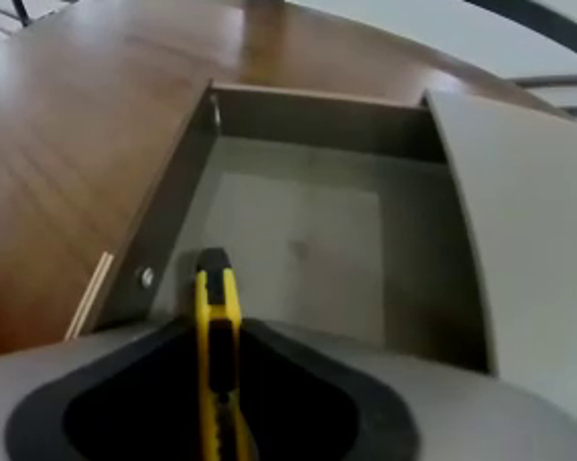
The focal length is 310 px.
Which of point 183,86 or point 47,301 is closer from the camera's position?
point 47,301

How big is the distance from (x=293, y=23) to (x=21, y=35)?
0.34m

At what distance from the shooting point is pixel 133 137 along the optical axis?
0.18 metres

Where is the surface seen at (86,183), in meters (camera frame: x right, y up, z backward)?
(-0.120, 0.025, -0.157)

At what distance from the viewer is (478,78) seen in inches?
10.22

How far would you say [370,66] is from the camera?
0.25m

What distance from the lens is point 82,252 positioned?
0.450ft

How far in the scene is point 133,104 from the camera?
0.639 feet

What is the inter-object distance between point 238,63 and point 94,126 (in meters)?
0.13

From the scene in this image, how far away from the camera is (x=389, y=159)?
0.601ft

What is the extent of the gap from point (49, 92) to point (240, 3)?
246 mm

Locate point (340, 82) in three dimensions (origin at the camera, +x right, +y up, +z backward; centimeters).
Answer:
(4.5, 11.7, -23.0)

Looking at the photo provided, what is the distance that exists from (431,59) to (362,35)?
2.93 inches

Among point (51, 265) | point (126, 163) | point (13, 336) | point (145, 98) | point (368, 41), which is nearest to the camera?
point (13, 336)

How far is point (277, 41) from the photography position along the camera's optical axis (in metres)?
0.26

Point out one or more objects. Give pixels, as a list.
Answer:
- yellow cutter [218, 399]

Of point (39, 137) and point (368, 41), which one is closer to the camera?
point (39, 137)

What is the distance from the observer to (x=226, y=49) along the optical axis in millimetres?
243
